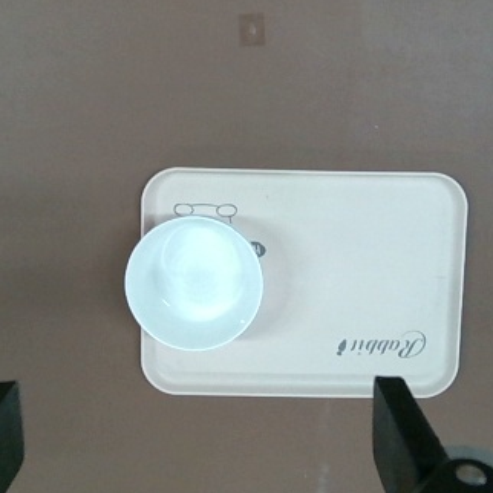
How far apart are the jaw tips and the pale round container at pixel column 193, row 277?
391mm

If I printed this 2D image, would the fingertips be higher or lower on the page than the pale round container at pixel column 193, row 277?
lower

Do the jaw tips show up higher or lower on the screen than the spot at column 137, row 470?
higher

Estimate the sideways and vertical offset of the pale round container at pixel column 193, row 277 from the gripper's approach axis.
31mm to the left, 76mm down

